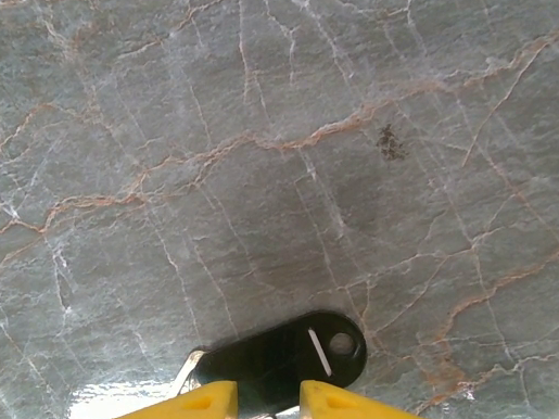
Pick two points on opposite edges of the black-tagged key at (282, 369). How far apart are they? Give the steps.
Actual size ≈ 2.1 cm
Edge pixels: (268, 330), (295, 404)
Size in pixels = √((295 − 268)² + (404 − 330)²) = 79 px
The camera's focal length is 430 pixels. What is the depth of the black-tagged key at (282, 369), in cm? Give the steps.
Depth = focal length × actual size ÷ size in pixels = 430 × 2.1 ÷ 79 = 11.4 cm
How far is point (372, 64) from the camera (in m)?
0.102
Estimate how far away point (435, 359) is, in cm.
10.9
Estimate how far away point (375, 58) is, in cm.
10.2
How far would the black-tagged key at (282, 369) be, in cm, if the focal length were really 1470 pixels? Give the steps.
Depth = focal length × actual size ÷ size in pixels = 1470 × 2.1 ÷ 79 = 39.1 cm
